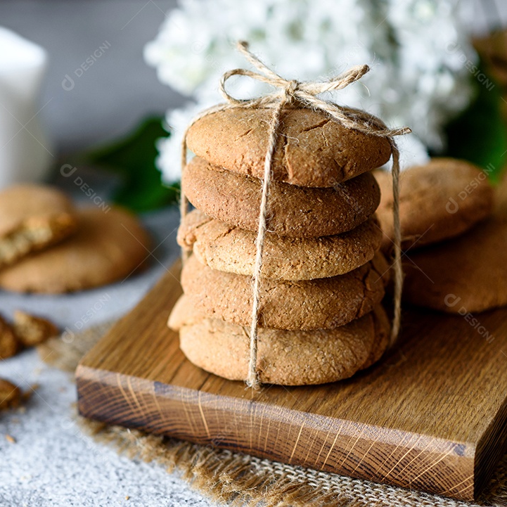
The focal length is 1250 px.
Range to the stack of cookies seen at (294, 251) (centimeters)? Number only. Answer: 38.2
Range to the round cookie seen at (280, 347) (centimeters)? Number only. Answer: 39.6
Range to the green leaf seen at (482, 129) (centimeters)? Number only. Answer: 56.4
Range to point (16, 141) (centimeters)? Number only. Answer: 54.3
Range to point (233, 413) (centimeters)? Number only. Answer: 39.5
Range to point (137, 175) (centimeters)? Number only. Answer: 57.7
